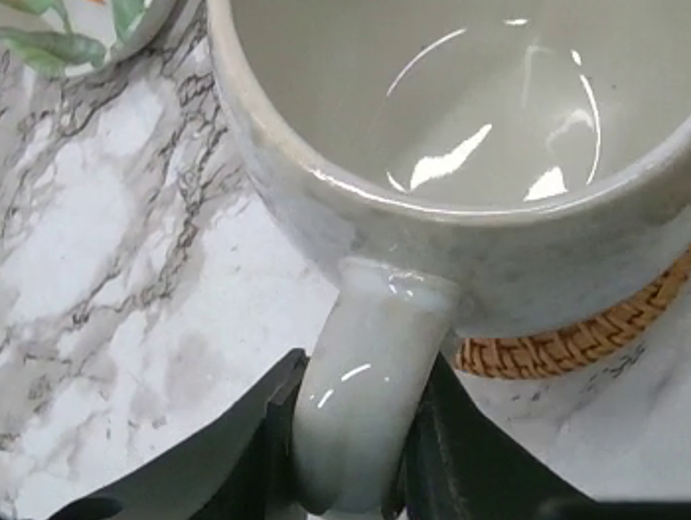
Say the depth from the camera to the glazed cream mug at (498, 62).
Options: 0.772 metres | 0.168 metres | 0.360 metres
0.168 metres
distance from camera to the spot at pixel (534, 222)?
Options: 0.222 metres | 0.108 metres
0.108 metres
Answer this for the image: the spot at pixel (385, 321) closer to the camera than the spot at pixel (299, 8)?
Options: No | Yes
Yes
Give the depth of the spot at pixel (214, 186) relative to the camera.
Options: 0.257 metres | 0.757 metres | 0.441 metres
0.257 metres
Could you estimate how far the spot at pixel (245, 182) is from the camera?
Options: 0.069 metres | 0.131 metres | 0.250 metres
0.250 metres
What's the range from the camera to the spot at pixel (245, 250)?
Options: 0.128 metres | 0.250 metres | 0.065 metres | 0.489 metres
0.250 metres
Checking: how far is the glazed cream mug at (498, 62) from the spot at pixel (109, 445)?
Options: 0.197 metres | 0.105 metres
0.197 metres
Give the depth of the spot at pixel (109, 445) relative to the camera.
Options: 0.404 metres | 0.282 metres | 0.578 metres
0.282 metres
